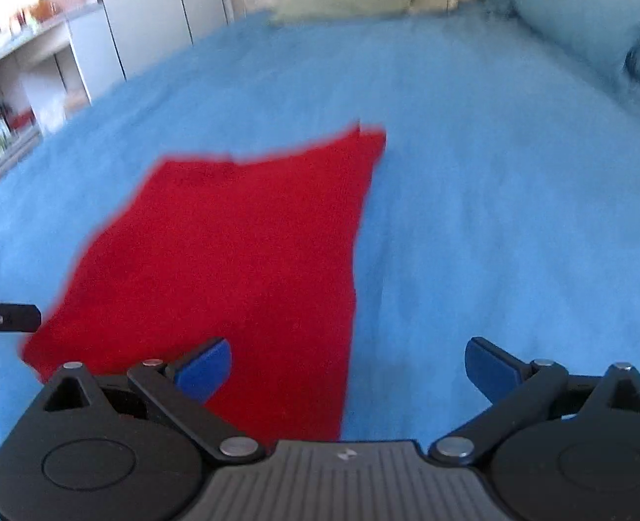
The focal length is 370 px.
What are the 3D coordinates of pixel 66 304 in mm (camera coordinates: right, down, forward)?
(-194, 33, 230)

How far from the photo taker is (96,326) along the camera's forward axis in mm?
214

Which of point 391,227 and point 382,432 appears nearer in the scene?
point 382,432

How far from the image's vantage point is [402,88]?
1.421ft

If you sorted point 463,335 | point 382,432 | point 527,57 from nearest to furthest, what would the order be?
point 382,432 < point 463,335 < point 527,57

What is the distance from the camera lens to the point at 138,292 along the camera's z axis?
230mm

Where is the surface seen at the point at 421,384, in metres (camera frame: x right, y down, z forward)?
(0.046, 0.057, 0.157)

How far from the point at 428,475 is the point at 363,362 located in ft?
0.404

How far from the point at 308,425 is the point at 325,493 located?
0.109 m

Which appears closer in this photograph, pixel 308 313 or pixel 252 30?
pixel 308 313

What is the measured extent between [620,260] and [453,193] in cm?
13.1

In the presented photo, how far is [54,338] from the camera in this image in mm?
209

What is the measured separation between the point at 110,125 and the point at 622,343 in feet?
2.538

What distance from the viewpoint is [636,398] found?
5.8 centimetres

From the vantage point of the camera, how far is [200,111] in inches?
19.81

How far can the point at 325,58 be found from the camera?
0.619 m

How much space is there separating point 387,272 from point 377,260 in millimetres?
11

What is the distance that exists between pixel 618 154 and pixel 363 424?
0.333 metres

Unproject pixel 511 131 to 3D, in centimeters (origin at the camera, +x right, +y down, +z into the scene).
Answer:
(18.5, -12.7, 30.8)

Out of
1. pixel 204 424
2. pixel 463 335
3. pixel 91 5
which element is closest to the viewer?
pixel 204 424

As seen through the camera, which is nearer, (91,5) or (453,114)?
(453,114)

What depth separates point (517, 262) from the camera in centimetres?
19.6

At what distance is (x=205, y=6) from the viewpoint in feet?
4.819
